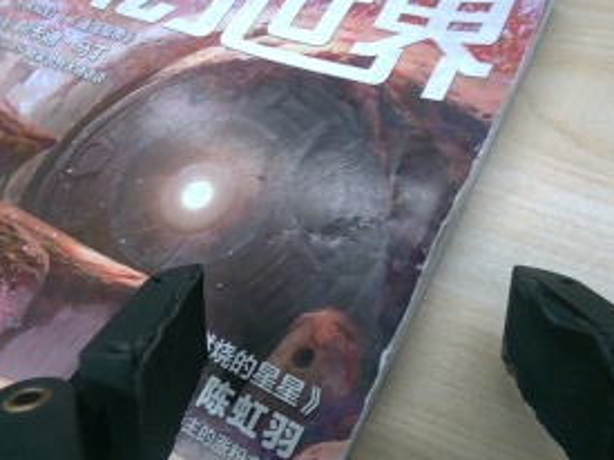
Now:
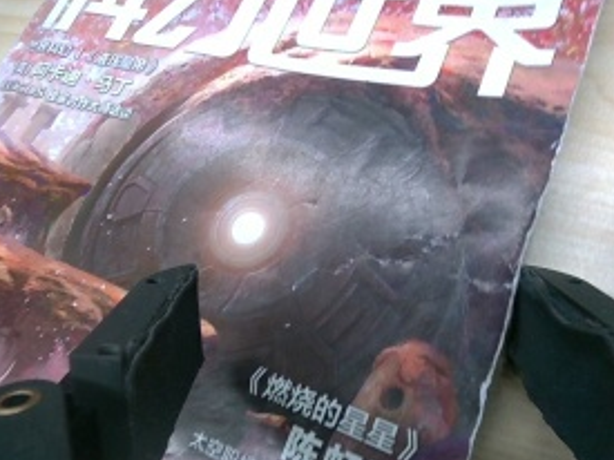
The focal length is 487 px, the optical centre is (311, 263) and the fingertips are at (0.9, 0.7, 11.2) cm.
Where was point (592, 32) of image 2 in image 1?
[526, 52]
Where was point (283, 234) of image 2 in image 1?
[228, 203]
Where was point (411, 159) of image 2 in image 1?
[353, 148]
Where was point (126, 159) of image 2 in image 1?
[93, 120]
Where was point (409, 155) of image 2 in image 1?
[352, 143]
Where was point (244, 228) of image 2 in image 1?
[193, 195]
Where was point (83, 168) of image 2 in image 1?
[51, 124]
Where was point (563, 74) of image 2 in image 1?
[496, 87]
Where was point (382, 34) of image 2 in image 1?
[346, 33]
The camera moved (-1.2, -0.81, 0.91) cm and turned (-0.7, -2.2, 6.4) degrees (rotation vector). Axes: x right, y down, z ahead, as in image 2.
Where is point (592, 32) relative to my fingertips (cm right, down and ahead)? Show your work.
In image 1: (526, 52)
Lens distortion: small
Corrected for the turn = (526, 52) rotated by (0.7, 2.2, -6.4) degrees = (524, 17)
Parallax in x = 524 - 592 = -68 px
Pixels from centre = 524 - 311 = 213 px
Depth = (focal length * move right - pixels from centre * move ahead) / parallax = (487 * (-1.2) - 213 * 0.91) / (-68) = (-584.4 - 193.83) / (-68) = -778.23 / (-68) = 11.4 cm
Right of the camera ≈ 6.7 cm
Down from the camera ≈ -5.5 cm
From the fingertips = (right, down, depth) - fingertips = (6.7, -5.5, 11.4) - (0.9, 0.7, 11.2) = (5.8, -6.2, 0.2) cm
Would the fingertips close on that exact spot? no
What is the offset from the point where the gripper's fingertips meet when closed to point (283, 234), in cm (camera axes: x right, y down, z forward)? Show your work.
In image 1: (228, 203)
Lens distortion: small
Corrected for the turn = (228, 203) rotated by (0.7, 2.2, -6.4) degrees = (241, 206)
Parallax in x = 241 - 283 = -42 px
Pixels from centre = 241 - 311 = -70 px
Depth = (focal length * move right - pixels from centre * move ahead) / parallax = (487 * (-1.2) - (-70) * 0.91) / (-42) = (-584.4 - (-63.7)) / (-42) = -520.7 / (-42) = 12.4 cm
Right of the camera = (x - centre x) * depth / focal length = (283 - 311) * 12.4 / 487 = -0.7 cm
Down from the camera = (y - centre y) * depth / focal length = (234 - 263) * 12.4 / 487 = -0.7 cm
From the fingertips = (right, down, depth) - fingertips = (-0.7, -0.7, 12.4) - (0.9, 0.7, 11.2) = (-1.6, -1.4, 1.2) cm
Would the fingertips close on that exact spot? no
